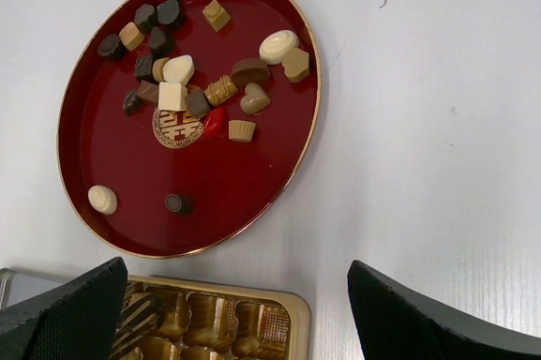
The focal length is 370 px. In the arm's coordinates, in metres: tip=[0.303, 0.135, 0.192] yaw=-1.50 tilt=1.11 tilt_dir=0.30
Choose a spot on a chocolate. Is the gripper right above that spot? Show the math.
Chocolate: pixel (111, 49)
Where the gripper would land: (322, 282)
Gap right in the image ≈ -0.224 m
Gap up in the image ≈ 0.261 m
Image right, in the arm's axes = (cos(yaw), sin(yaw)) = (cos(-1.50), sin(-1.50)) = (0.071, -0.997)
Image up, in the arm's axes = (-sin(yaw), cos(yaw)) = (0.997, 0.071)
Move = gap right × image right + gap up × image up = -0.224 × (0.071, -0.997) + 0.261 × (0.997, 0.071) = (0.244, 0.242) m
Target = tip + move = (0.303, 0.135) + (0.244, 0.242) = (0.547, 0.377) m
Length of the move = √(0.244² + 0.242²) = 0.344 m
Lined up (within 0.02 m)? 0.344 ≥ 0.02, so no
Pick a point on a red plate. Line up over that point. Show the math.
Red plate: pixel (232, 180)
Where the gripper would land: (322, 282)
Gap right in the image ≈ -0.082 m
Gap up in the image ≈ 0.096 m
Image right, in the arm's axes = (cos(yaw), sin(yaw)) = (cos(-1.50), sin(-1.50)) = (0.071, -0.997)
Image up, in the arm's axes = (-sin(yaw), cos(yaw)) = (0.997, 0.071)
Move = gap right × image right + gap up × image up = -0.082 × (0.071, -0.997) + 0.096 × (0.997, 0.071) = (0.090, 0.089) m
Target = tip + move = (0.303, 0.135) + (0.090, 0.089) = (0.393, 0.224) m
Length of the move = √(0.090² + 0.089²) = 0.127 m
Already lined up (within 0.02 m)? 0.127 ≥ 0.02, so no
